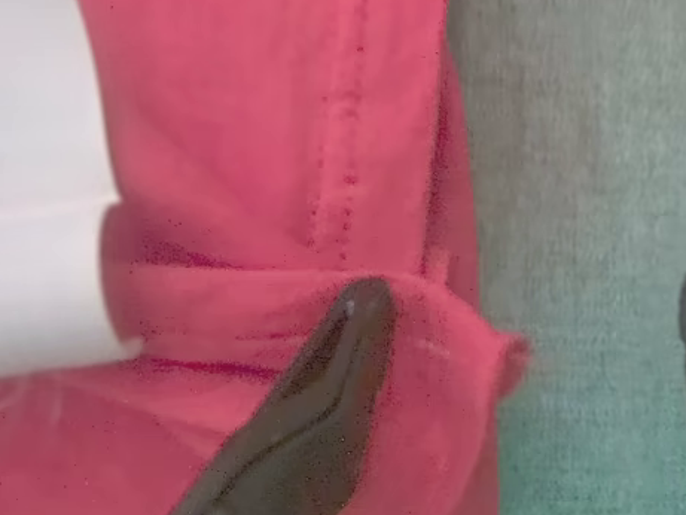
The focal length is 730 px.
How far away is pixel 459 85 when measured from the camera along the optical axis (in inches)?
5.04

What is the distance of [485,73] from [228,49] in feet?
0.14

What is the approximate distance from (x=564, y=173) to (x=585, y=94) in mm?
16

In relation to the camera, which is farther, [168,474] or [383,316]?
[168,474]

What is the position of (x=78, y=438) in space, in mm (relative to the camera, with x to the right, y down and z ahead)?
(-40, 28, 128)

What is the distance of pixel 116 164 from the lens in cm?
12.1

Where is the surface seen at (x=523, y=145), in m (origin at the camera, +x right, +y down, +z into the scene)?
(0.032, -0.021, 0.131)

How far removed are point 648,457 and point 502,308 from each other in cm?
3.8

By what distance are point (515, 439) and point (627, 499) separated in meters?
0.02

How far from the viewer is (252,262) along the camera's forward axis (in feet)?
0.41

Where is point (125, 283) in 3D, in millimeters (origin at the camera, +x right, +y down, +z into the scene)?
(-31, 4, 117)

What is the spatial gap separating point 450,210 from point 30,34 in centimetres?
6.9

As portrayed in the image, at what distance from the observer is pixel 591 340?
0.13 metres

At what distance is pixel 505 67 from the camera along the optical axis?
0.13 m

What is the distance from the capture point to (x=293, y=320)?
0.12 m

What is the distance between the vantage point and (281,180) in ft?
0.41

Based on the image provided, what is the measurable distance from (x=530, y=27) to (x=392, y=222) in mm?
47

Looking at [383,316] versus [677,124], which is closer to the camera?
[383,316]

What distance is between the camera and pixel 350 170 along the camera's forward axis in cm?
12.3

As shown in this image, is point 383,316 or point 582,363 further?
point 582,363

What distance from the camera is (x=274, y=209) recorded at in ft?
0.41
